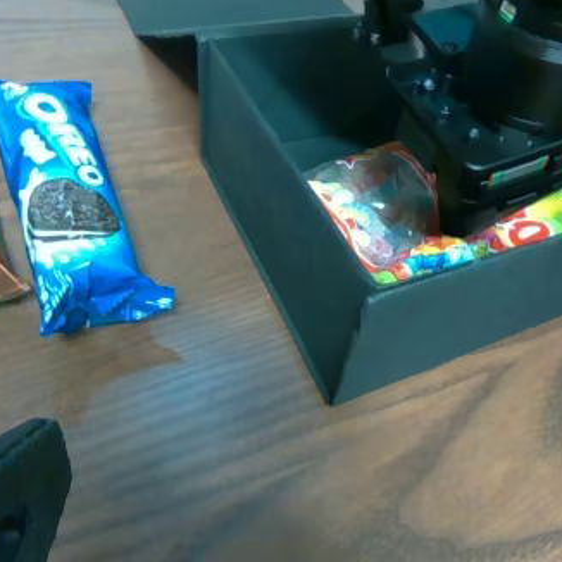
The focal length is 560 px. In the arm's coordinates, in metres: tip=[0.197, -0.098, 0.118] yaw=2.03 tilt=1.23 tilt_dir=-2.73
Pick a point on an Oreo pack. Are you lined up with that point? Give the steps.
Oreo pack: at (95, 292)
Going straight down, the gripper lands: below the picture
Offset right in the picture ≈ -0.081 m
Offset up in the picture ≈ 0.110 m
Picture right, in the arm's axes = (cos(yaw), sin(yaw)) = (cos(2.03), sin(2.03)) = (-0.443, 0.896)
Picture up, in the arm's axes = (-sin(yaw), cos(yaw)) = (-0.896, -0.443)
Move = offset right × picture right + offset up × picture up = -0.081 × (-0.443, 0.896) + 0.110 × (-0.896, -0.443) = (-0.063, -0.121) m
Goal = tip + move = (0.197, -0.098) + (-0.063, -0.121) = (0.134, -0.219) m
Length of the move = √((-0.063)² + (-0.121)²) = 0.136 m
Lined up (within 0.02 m)? 0.136 ≥ 0.02, so no
